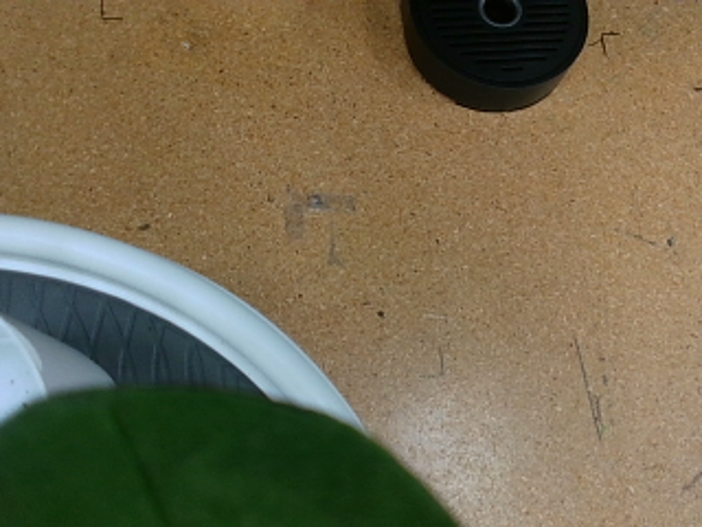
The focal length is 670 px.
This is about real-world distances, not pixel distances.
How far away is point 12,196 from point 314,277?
0.184 meters

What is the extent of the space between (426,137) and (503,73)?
0.061 meters

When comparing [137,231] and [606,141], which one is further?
[606,141]

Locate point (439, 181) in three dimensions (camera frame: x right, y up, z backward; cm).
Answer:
(5.0, 5.2, -43.0)

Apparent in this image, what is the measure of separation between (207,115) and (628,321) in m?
0.292

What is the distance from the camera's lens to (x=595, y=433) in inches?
15.48

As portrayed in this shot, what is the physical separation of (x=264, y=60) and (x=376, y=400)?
230 mm

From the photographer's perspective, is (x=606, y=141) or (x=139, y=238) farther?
(x=606, y=141)

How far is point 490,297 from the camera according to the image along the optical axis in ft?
1.347

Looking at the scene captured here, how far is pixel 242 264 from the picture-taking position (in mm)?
401

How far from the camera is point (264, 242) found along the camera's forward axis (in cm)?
40.6

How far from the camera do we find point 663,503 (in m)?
0.386

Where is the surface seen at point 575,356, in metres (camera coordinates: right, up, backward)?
(0.128, -0.056, -0.405)

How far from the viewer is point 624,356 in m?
0.409

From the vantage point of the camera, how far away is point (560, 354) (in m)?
0.405

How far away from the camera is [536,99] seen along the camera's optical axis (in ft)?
1.464

